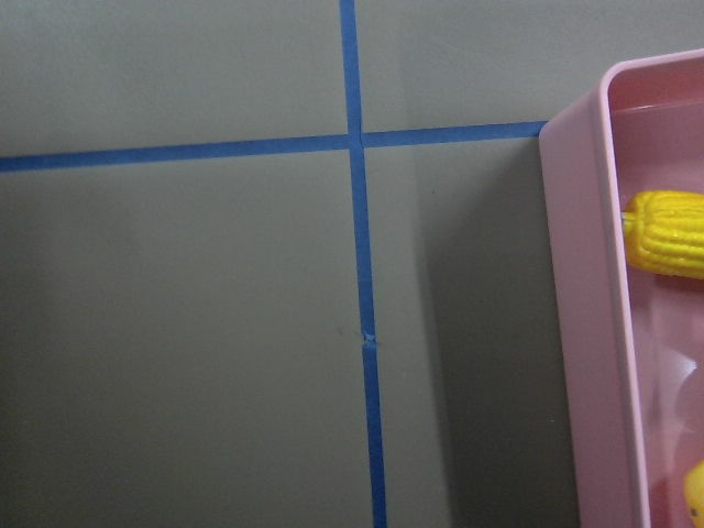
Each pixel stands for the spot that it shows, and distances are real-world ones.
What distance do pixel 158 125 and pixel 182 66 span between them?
0.137 ft

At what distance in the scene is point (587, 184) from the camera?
275mm

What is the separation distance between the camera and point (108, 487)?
354 millimetres

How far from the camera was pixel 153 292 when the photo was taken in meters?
0.35

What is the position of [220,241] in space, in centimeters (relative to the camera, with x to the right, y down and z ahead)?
(-8.9, -1.7, 34.5)

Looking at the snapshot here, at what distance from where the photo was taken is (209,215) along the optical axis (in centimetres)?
34.3

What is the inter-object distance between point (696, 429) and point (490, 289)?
0.18 m

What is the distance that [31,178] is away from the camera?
339 mm

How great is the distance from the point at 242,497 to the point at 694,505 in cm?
30.1

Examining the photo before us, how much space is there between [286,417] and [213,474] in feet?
0.21

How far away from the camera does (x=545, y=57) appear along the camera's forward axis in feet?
1.12

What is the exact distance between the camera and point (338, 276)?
0.35 metres

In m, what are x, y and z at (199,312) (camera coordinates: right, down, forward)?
(-0.104, 0.031, 0.348)

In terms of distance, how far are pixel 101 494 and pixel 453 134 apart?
346 millimetres

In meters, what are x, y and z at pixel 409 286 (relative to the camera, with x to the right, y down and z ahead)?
(0.039, 0.013, 0.350)

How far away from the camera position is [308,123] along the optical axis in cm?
34.1

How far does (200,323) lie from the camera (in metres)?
0.35

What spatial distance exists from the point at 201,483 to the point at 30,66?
30.3 centimetres
